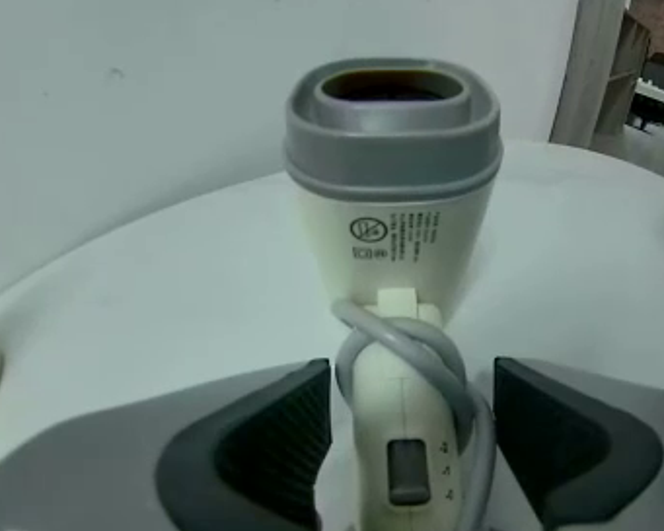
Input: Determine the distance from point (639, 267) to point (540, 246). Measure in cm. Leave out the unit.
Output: 8.6
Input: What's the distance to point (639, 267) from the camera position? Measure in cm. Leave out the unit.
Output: 14.7
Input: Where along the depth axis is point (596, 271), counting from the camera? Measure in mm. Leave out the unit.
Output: 157
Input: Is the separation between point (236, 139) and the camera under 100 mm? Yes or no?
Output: no
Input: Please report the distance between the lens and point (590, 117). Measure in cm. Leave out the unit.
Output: 60.2
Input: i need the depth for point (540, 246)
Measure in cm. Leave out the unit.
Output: 18.3
